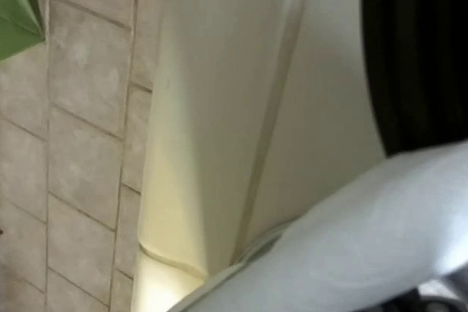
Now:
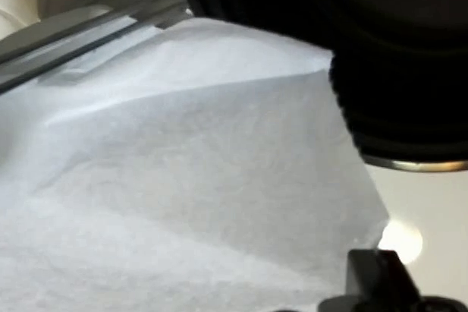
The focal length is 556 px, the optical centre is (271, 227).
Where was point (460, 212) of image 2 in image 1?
out of view
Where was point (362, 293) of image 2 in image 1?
on the gripper
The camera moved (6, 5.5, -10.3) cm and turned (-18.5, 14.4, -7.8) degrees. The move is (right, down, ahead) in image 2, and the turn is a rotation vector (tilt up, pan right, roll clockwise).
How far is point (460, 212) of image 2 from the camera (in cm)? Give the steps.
Same point in image 1: out of view, so can't triangulate
Depth ≈ 29.1 cm
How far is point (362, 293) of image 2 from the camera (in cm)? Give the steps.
Same point in image 1: it moves with the camera, so can't triangulate
Depth ≈ 14.3 cm
